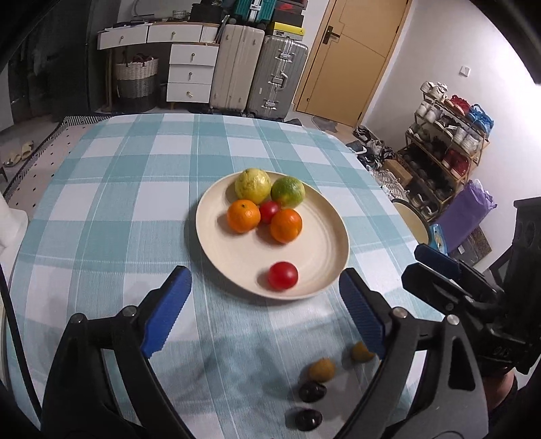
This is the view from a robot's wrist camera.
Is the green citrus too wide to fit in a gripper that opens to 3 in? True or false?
false
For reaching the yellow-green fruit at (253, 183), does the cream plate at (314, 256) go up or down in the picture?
up
